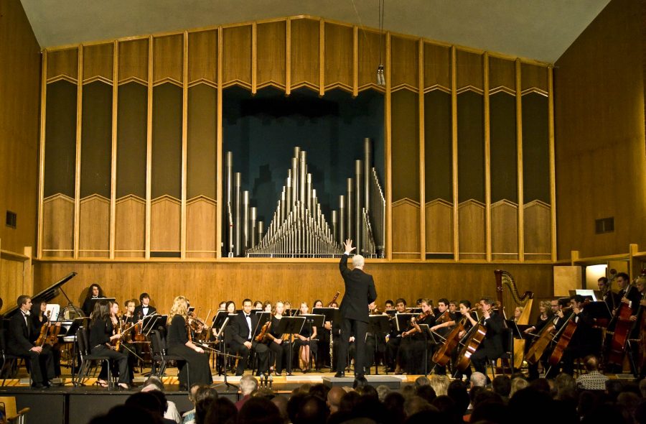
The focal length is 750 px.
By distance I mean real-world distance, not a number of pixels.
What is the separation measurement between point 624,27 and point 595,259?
160 inches

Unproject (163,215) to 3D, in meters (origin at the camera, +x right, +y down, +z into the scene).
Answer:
(-3.07, 0.08, 14.38)

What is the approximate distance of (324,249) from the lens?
14492 millimetres

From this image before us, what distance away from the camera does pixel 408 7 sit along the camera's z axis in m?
13.9

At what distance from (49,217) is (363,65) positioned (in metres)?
6.73

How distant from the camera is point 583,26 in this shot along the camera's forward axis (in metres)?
14.0

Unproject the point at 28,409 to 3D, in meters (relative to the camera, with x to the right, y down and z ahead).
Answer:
(-2.70, 1.80, 6.86)

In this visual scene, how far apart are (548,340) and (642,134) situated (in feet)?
14.2

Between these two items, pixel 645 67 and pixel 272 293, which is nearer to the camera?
pixel 645 67

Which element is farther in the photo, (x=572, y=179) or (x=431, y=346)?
(x=572, y=179)

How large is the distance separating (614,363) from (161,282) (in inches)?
321

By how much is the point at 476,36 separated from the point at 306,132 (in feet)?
13.1

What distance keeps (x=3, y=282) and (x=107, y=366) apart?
336 cm

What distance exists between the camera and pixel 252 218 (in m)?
14.6

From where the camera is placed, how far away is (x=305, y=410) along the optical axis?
3.86 meters

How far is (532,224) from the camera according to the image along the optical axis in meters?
15.0

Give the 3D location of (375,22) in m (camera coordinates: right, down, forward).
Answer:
(1.03, -3.75, 14.83)

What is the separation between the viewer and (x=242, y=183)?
15.6 metres

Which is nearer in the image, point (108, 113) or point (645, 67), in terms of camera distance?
point (645, 67)

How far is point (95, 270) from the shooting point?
14.1 m

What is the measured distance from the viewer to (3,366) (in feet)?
31.5
